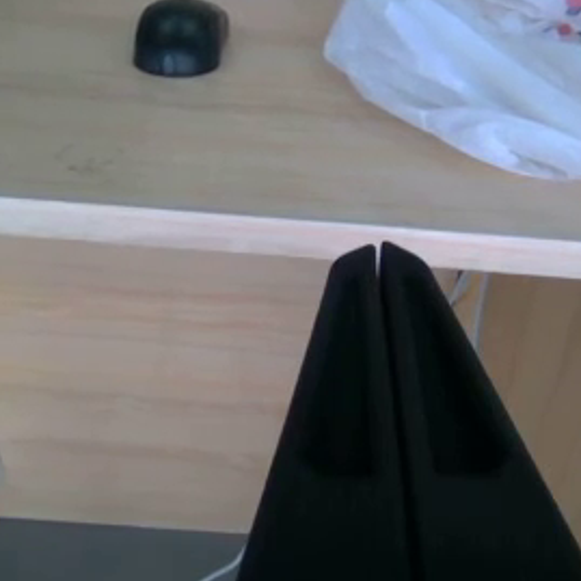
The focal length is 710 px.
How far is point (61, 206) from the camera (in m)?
0.29
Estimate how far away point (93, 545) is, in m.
1.19
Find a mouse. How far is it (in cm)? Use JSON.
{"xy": [182, 26], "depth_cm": 41.2}
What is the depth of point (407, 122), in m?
0.38
